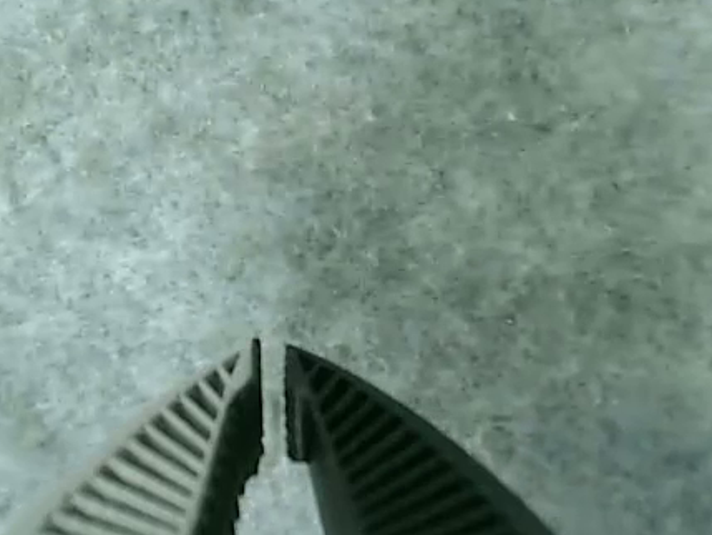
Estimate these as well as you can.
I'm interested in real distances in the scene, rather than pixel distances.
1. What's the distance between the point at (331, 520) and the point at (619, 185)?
91 mm
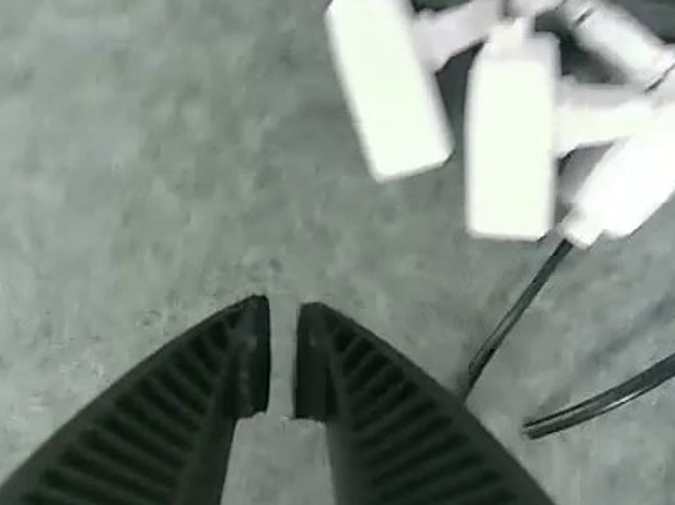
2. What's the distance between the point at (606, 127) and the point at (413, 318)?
81 mm
